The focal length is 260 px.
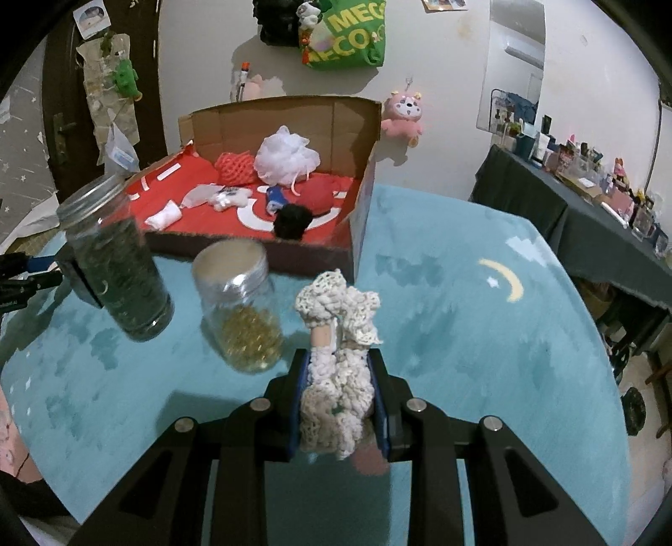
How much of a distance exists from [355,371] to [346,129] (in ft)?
1.23

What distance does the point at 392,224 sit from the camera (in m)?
0.30

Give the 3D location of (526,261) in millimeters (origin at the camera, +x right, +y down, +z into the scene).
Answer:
(250, -40, 269)

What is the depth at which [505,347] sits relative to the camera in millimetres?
177

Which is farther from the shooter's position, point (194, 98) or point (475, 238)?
point (194, 98)

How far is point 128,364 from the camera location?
150 millimetres

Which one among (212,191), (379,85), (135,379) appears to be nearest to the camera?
(135,379)

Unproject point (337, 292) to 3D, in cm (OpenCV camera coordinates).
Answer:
(0.0, 0.0, 11.5)

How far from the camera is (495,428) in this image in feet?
0.20

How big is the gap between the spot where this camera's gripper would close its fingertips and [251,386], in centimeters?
6.6

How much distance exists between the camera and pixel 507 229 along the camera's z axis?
327 millimetres

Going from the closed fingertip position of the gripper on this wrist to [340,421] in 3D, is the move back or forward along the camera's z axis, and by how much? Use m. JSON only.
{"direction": "back", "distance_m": 0.041}

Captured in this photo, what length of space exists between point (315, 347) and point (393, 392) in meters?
0.04

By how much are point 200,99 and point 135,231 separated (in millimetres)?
1450

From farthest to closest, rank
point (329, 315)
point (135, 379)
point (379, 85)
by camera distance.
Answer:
1. point (379, 85)
2. point (135, 379)
3. point (329, 315)

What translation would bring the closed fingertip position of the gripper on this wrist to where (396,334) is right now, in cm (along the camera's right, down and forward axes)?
(4.4, -0.5, 5.9)

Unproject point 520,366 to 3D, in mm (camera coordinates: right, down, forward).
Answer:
(148, 61, 163)

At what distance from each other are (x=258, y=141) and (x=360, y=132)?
178 millimetres

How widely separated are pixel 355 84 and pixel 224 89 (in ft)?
2.24

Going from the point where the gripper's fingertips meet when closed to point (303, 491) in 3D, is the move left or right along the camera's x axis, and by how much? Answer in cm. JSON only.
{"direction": "left", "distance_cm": 1.9}

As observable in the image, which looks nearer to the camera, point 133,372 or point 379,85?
point 133,372

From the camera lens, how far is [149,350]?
16.3 centimetres

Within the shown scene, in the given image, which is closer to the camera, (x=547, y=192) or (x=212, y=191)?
(x=212, y=191)

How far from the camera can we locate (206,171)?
40.7 centimetres

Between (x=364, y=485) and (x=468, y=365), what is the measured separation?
0.367 ft

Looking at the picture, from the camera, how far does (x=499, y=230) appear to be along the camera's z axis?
32.2 centimetres

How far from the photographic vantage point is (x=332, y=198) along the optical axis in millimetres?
297
